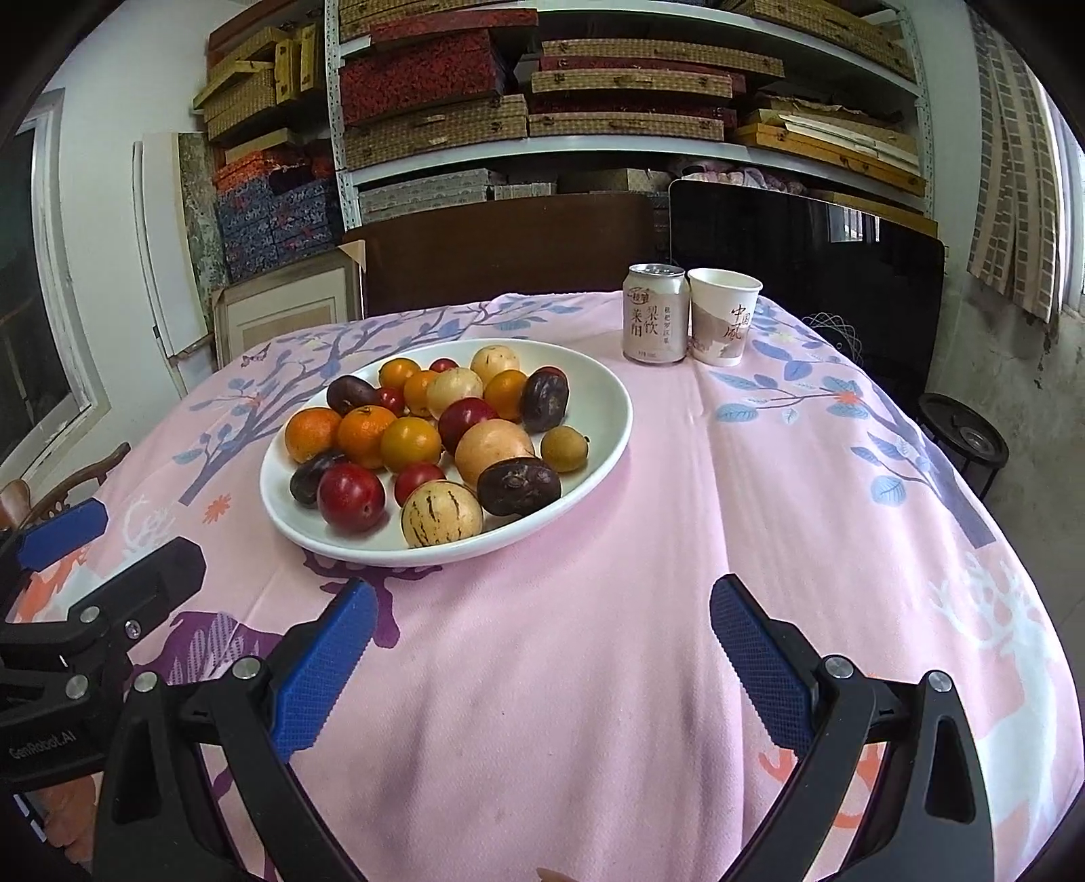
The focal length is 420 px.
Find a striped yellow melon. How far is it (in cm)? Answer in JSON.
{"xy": [440, 513], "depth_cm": 18.5}
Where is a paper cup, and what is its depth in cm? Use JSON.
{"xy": [723, 315], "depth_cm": 33.8}
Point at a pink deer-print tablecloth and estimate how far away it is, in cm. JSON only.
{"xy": [679, 543], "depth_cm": 20.9}
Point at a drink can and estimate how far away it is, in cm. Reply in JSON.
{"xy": [654, 313], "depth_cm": 35.3}
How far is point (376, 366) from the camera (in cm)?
35.1
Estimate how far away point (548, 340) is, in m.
0.45
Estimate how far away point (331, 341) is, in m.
0.51
